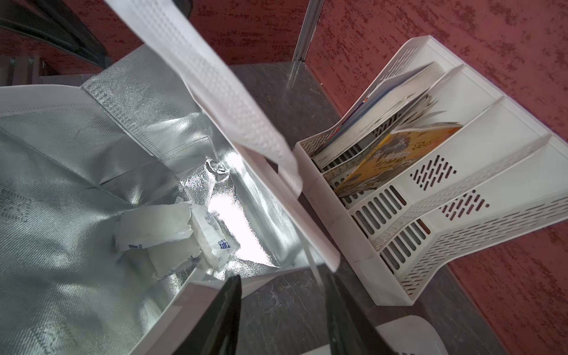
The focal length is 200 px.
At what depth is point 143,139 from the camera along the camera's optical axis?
24.6 centimetres

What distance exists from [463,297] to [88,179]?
716mm

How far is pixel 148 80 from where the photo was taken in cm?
19.4

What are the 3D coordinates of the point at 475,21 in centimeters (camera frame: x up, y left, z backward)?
(25.1, -34.5, -34.9)

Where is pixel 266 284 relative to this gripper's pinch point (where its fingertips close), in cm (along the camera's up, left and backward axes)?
(-13.2, 2.6, -25.9)

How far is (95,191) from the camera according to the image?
0.883ft

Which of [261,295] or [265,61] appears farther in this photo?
[265,61]

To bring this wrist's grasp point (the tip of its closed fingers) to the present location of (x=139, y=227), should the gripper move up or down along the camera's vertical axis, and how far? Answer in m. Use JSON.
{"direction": "down", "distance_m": 0.021}

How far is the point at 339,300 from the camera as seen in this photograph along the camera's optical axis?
0.247ft

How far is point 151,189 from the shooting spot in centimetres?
34.0

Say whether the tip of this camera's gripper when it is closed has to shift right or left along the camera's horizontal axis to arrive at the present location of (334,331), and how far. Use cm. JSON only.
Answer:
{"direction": "right", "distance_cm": 2.1}

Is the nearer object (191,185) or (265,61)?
(191,185)

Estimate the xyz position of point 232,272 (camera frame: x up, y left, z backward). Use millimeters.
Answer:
(-157, 82, -343)

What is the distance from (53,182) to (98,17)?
0.442 m

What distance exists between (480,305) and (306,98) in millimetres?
648

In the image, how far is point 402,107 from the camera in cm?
30.1

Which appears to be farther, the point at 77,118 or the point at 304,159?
the point at 304,159

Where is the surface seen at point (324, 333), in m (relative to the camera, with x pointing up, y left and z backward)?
(-0.254, -0.076, -0.341)

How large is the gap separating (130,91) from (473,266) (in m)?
0.679

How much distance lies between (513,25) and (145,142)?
57.4 cm

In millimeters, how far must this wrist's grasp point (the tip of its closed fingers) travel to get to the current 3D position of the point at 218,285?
87

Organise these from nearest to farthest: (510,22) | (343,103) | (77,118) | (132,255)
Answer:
(77,118) → (132,255) → (510,22) → (343,103)

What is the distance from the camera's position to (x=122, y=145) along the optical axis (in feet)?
0.809

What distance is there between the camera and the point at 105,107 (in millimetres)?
187

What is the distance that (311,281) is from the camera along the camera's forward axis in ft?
1.234

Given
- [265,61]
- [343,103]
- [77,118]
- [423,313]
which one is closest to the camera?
[77,118]
